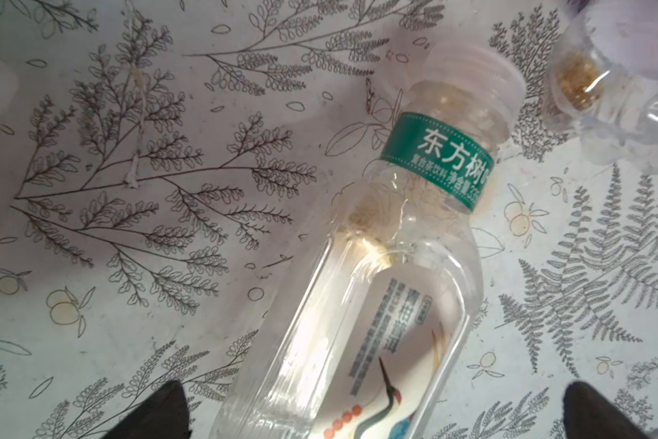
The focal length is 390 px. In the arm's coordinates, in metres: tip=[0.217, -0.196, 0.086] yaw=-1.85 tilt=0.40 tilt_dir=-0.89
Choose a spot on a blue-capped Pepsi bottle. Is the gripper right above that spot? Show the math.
Blue-capped Pepsi bottle: pixel (646, 62)
Spot straight below the gripper: (361, 366)
Gap right in the image ~ 0.098 m
Gap up in the image ~ 0.082 m
Image right, in the arm's axes = (cos(yaw), sin(yaw)) = (cos(-1.85), sin(-1.85)) = (-0.276, -0.961)
Image up, in the arm's axes = (-sin(yaw), cos(yaw)) = (0.961, -0.276)
Move = gap right * image right + gap up * image up = 0.098 * (-0.276, -0.961) + 0.082 * (0.961, -0.276) = (0.052, -0.117) m
New position = tip + move = (0.217, -0.196) + (0.052, -0.117) = (0.269, -0.313) m
Distance to move = sqrt(0.052**2 + (-0.117)**2) = 0.128 m
Lined up (within 0.02 m)? 0.128 >= 0.02, so no
